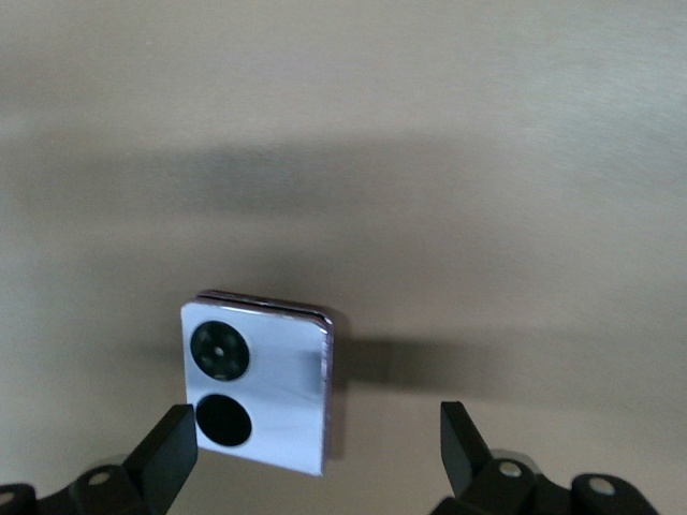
Input: How much distance separates the camera from pixel (171, 75)? Give it in centimetres. Tell me briefly.
Output: Approximately 18.0 cm.
Input: From the camera, how far is pixel (517, 296)? Give it in centimetres. Tell me briefly.
Output: Maybe 17.0 cm.
Input: Guess how far pixel (152, 127) is from the lens. Give it in centimetres. Tell me briefly.
Output: 18.8 cm or so.
Input: Could you tell me how far apart pixel (371, 146) and pixel (476, 347) really are? Give it in centimetres. Tell me briefly.
Output: Straight line: 9.6 cm.
Input: How much distance separates the camera from pixel (476, 347)? Give it in centimetres. Tell me briefly.
Output: About 18.0 cm from the camera.
Input: Can you tell how far pixel (116, 224) is from the camera? Give it in centimetres. Tell me briefly.
Output: Maybe 20.7 cm.
Input: For this image, is pixel (371, 146) less than 10 cm away from the camera? Answer yes or no.
Output: no
Input: How far does pixel (402, 365) lie from the point of view of this shot? Give it in centimetres. Tell me briefly.
Output: Looks like 19.1 cm.
